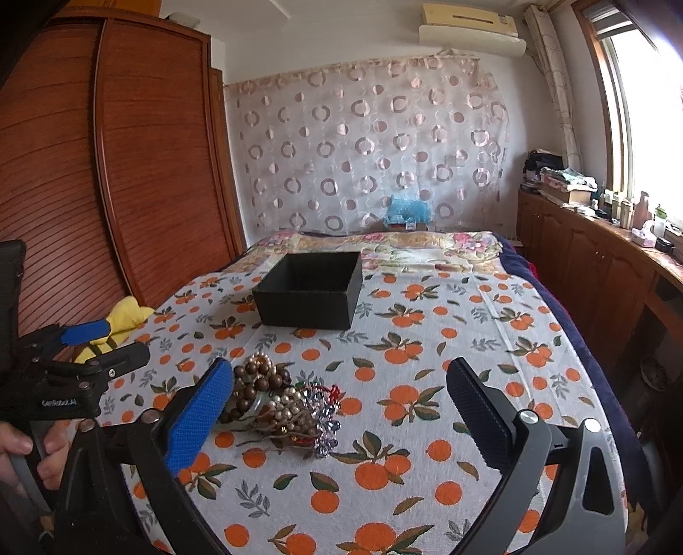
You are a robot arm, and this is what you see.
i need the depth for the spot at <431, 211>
2024mm
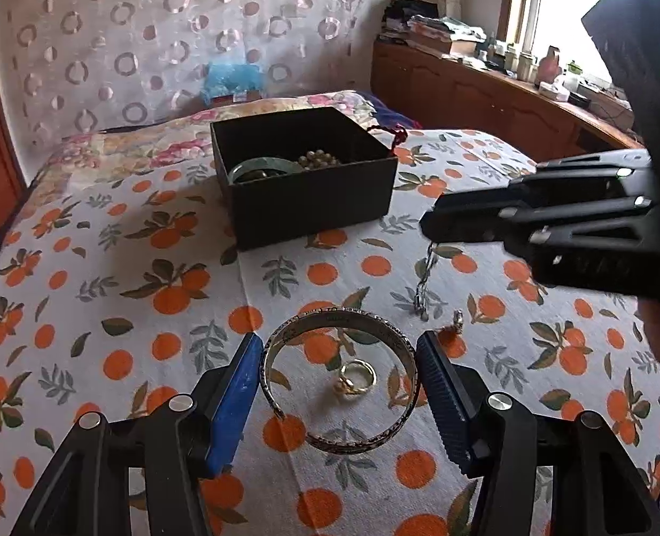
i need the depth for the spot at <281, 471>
135mm
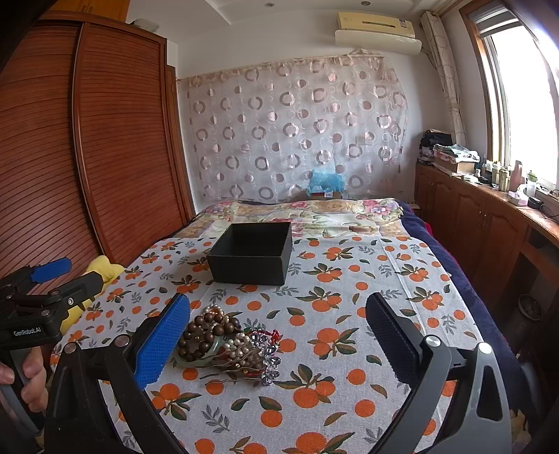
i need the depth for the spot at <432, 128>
1611mm
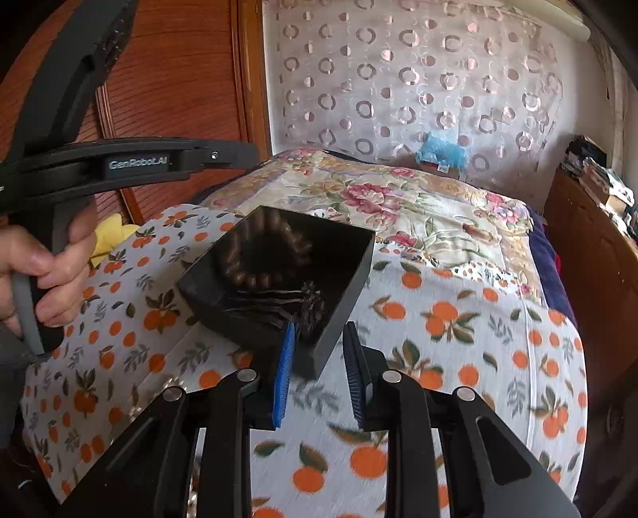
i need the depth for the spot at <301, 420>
153mm
